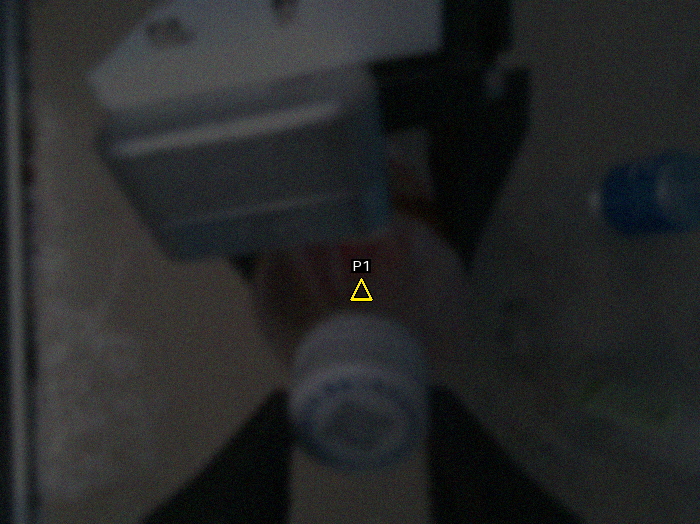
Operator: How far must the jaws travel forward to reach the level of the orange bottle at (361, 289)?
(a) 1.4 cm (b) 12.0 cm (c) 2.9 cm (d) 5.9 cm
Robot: (c)
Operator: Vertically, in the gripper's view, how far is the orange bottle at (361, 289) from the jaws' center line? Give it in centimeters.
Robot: 1.2 cm up
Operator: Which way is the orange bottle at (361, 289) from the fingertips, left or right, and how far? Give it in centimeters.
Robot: 0.1 cm to the right
